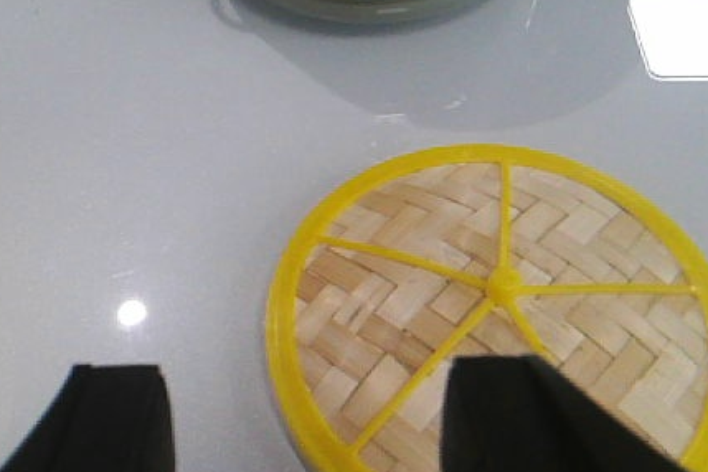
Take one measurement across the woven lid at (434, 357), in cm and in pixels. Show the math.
True size ≈ 21.9 cm
Opposite edges: (283, 409), (707, 265)
Apparent size = sqrt((707 - 283)^2 + (409 - 265)^2) = 448 px
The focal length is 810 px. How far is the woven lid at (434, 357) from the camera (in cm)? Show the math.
Distance = focal length * true size / apparent size = 810 * 21.9 / 448 = 39.6 cm
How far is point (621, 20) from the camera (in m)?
0.543
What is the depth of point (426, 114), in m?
0.501
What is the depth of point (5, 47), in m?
0.556
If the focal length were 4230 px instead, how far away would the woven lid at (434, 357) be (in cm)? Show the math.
Distance = focal length * true size / apparent size = 4230 * 21.9 / 448 = 206.8 cm
